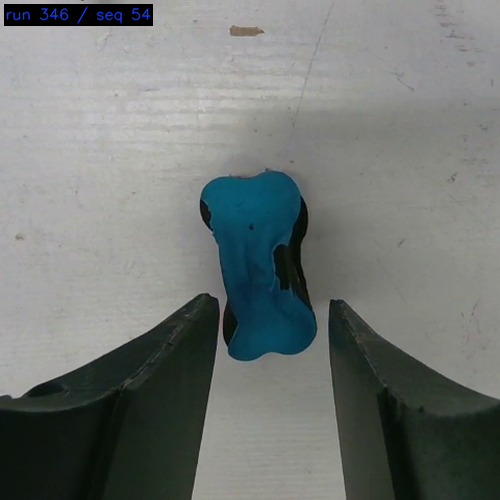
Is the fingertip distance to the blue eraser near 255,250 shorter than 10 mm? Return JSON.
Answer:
{"estimate": false}
